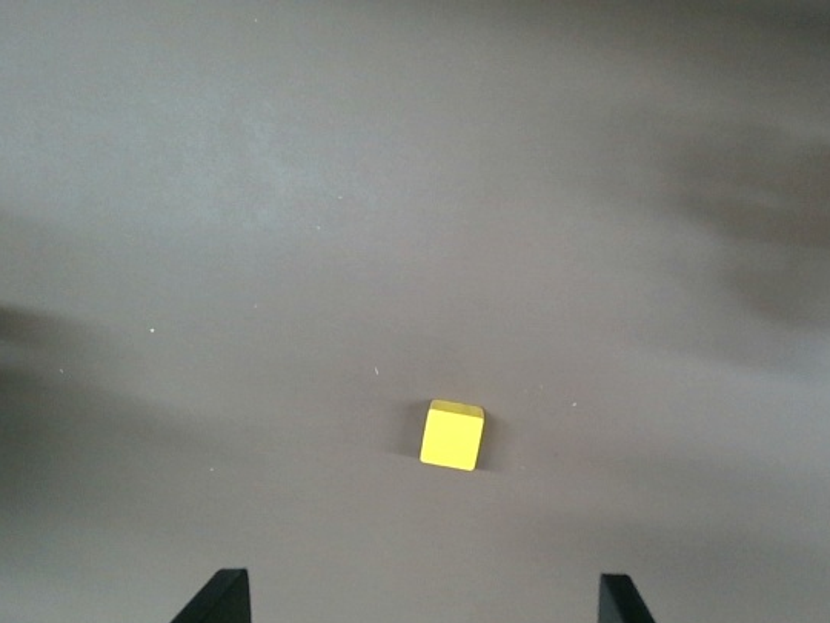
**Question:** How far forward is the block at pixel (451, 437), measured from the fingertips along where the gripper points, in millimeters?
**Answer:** 363

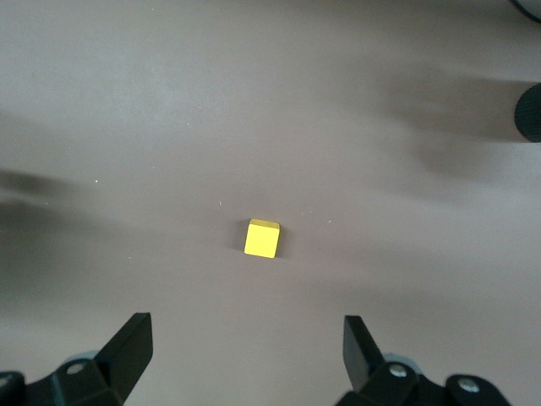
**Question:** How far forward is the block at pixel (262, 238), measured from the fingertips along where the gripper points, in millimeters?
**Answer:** 361

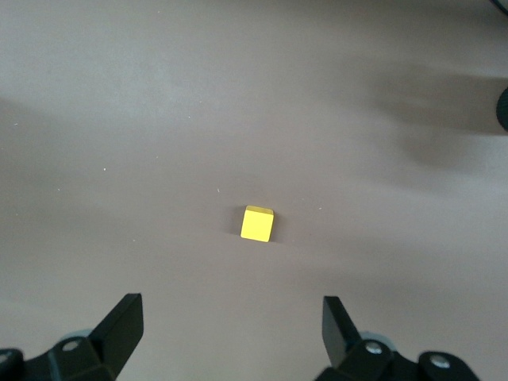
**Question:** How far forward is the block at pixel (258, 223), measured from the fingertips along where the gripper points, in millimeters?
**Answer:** 365

